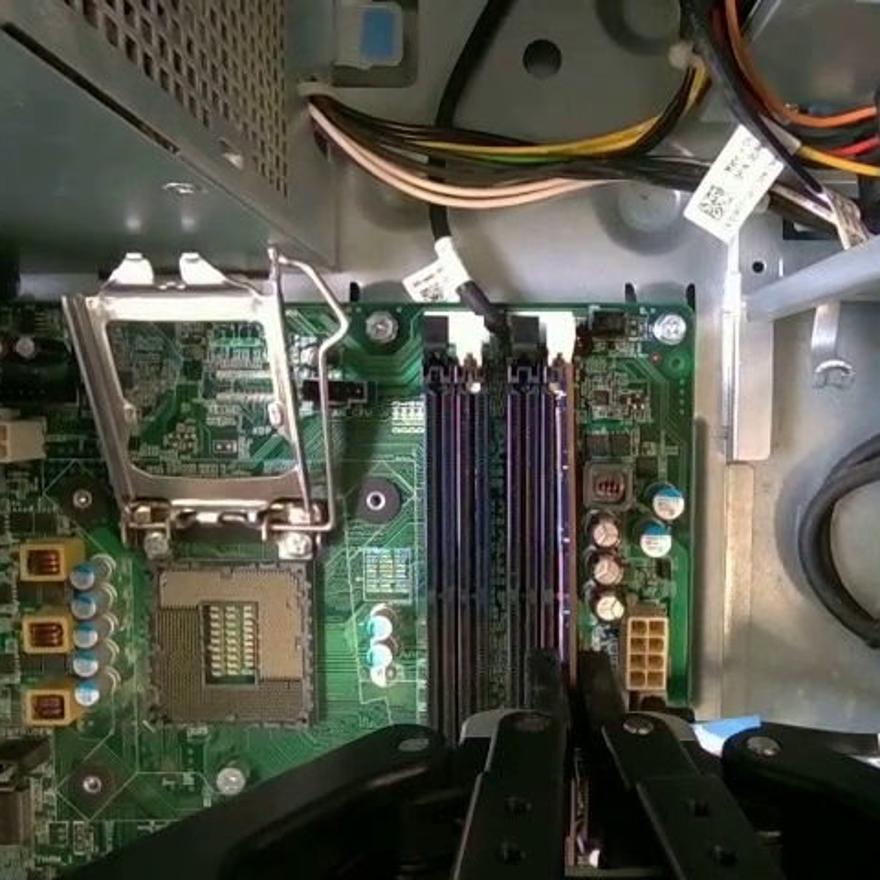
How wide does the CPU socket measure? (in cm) 4.0 cm.
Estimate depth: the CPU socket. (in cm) 18.4 cm.
